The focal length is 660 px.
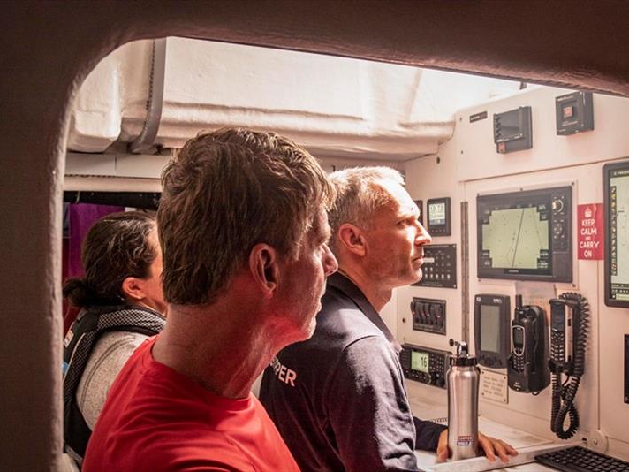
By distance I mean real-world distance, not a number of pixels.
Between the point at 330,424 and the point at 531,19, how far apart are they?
1.17 meters

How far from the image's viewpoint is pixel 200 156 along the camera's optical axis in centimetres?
110

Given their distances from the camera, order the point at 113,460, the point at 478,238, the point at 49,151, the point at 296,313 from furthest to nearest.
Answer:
1. the point at 478,238
2. the point at 296,313
3. the point at 113,460
4. the point at 49,151

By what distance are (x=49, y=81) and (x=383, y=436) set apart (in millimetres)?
1209

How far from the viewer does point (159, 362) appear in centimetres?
108

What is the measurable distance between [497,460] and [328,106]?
1505mm

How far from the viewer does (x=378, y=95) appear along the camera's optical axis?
2870mm

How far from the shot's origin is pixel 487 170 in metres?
2.92

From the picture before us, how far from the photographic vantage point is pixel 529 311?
2.58 metres

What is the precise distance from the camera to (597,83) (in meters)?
0.97

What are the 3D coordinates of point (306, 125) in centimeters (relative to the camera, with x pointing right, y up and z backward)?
(-3, 45, -270)

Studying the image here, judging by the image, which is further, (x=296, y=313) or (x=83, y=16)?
(x=296, y=313)

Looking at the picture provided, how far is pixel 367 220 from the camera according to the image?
209cm

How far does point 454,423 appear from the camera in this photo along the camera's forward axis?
2305 mm

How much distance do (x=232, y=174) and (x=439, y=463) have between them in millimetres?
1599

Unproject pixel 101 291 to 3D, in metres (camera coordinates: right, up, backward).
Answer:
(-0.69, -0.18, -2.12)

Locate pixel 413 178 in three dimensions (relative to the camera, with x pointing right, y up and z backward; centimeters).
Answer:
(51, 30, -336)

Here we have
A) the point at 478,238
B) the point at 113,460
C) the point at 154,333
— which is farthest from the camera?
the point at 478,238

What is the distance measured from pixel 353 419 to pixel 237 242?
711 mm

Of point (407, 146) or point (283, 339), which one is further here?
point (407, 146)

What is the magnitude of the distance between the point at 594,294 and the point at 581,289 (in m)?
0.06

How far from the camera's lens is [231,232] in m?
1.06
